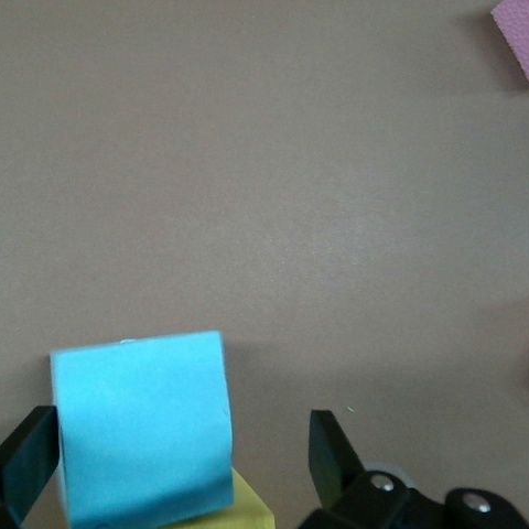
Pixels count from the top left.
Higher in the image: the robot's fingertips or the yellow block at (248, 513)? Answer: the robot's fingertips
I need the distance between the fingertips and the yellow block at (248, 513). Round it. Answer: roughly 4 cm
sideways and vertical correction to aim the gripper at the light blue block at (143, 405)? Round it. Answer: 1 cm to the left and 2 cm up
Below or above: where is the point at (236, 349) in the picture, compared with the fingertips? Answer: above
